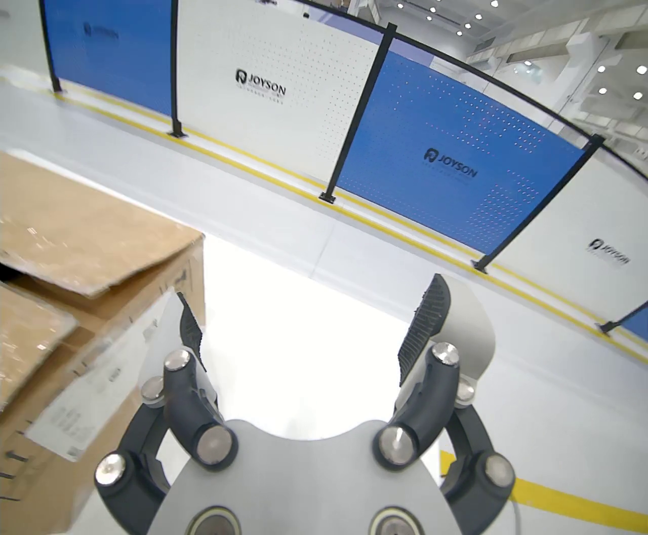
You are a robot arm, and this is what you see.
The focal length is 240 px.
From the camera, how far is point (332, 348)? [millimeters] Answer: 379 mm
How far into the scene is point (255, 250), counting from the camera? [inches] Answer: 54.3 in
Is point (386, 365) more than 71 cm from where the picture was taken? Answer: nope
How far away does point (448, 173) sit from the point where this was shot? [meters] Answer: 1.778 m
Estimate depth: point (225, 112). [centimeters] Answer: 192.7 cm
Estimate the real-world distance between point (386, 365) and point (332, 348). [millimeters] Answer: 88 mm
